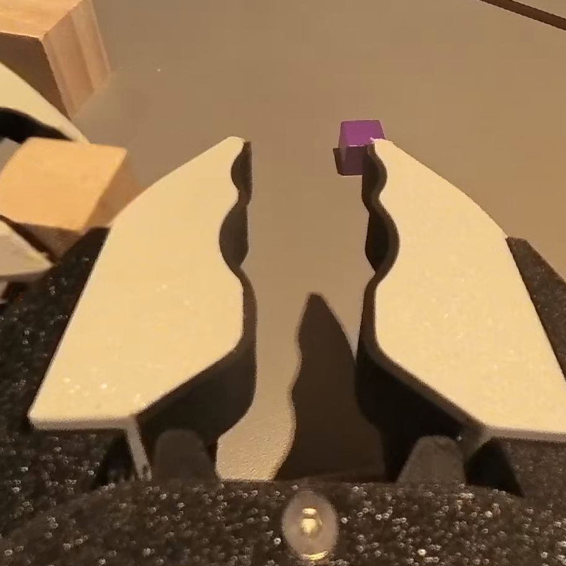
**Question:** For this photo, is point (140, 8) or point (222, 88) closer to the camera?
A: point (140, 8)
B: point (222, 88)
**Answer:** B

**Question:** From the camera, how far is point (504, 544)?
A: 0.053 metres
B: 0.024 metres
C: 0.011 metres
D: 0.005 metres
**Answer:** A

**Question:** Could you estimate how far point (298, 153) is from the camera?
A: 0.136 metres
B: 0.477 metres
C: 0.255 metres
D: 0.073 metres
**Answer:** C

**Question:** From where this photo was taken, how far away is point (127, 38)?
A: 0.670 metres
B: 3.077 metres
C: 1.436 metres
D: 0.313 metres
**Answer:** D

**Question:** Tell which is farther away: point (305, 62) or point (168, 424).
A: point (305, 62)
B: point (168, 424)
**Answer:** A

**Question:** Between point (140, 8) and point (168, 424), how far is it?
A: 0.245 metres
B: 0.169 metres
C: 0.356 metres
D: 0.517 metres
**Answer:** C

